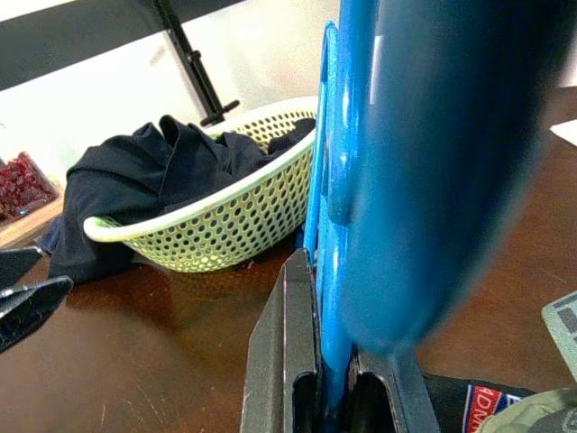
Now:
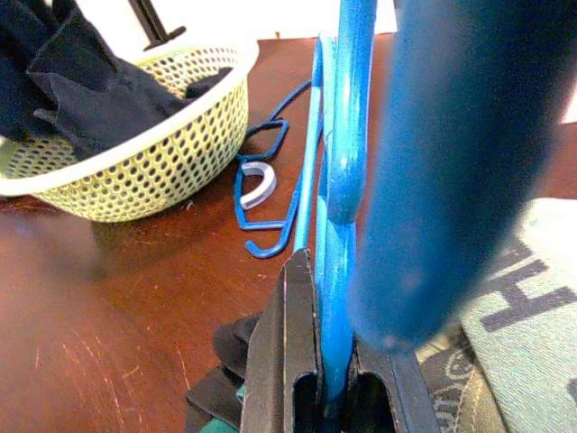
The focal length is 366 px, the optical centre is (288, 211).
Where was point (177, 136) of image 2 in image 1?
[256, 191]
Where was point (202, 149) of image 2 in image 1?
[280, 204]
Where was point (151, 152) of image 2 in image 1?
[232, 205]
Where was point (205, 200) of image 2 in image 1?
[277, 257]
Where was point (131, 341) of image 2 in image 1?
[197, 403]
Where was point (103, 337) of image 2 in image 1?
[169, 395]
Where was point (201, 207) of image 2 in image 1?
[274, 263]
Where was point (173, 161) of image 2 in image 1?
[251, 215]
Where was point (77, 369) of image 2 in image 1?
[141, 428]
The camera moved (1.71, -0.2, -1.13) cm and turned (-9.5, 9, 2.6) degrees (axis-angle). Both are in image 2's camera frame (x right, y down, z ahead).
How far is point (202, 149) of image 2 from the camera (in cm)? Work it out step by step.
Same point in image 1: (280, 204)
Lens distortion: small
Without the rotation = (280, 204) rotated by (9.5, -9, -2.6) degrees = (219, 144)
Disparity in x = 219 − 202 = 17 px
Pixels from centre = 219 − 288 = -69 px
Depth = (focal length × move right − pixels from centre × move ahead) ÷ disparity = (366 × 1.71 − (-69) × (-1.13)) ÷ 17 = (625.86 − 77.97) ÷ 17 = 547.89 ÷ 17 = 32.2 cm
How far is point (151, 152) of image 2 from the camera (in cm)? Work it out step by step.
Same point in image 1: (232, 205)
Lens distortion: small
Without the rotation = (232, 205) rotated by (9.5, -9, -2.6) degrees = (168, 146)
Disparity in x = 168 − 151 = 17 px
Pixels from centre = 168 − 288 = -120 px
Depth = (focal length × move right − pixels from centre × move ahead) ÷ disparity = (366 × 1.71 − (-120) × (-1.13)) ÷ 17 = (625.86 − 135.6) ÷ 17 = 490.26 ÷ 17 = 28.8 cm
